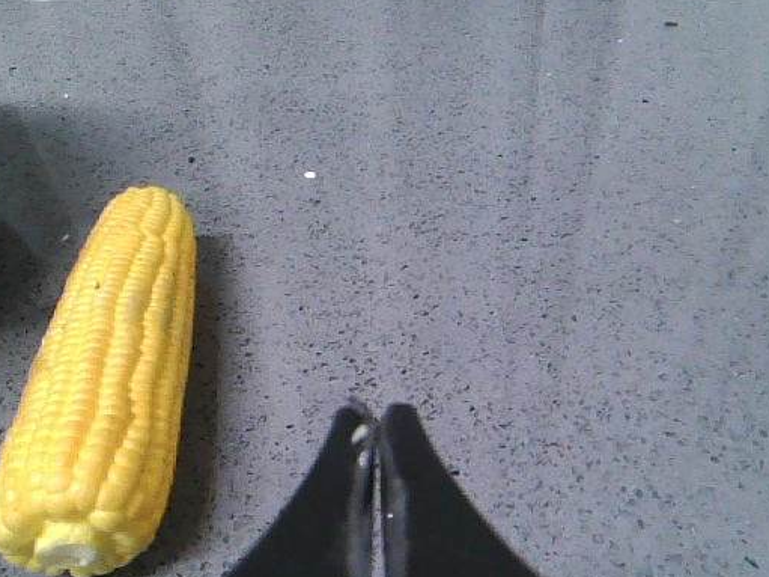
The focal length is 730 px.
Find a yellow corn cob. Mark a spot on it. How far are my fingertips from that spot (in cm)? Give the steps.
Where the fingertips would meet: at (378, 457), depth ≈ 11.7 cm
Yellow corn cob: at (86, 461), depth ≈ 20.2 cm
Forward = object depth − fingertip depth = 20.2 − 11.7 = 8.5 cm
Right of the fingertips ≈ -7.9 cm
Down from the fingertips ≈ 2.4 cm
Distance = √(forward² + right² + down²) = √(8.5² + (-7.9)² + 2.4²) = 11.8 cm
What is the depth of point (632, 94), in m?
0.424
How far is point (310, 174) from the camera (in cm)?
38.2
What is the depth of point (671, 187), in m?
0.357
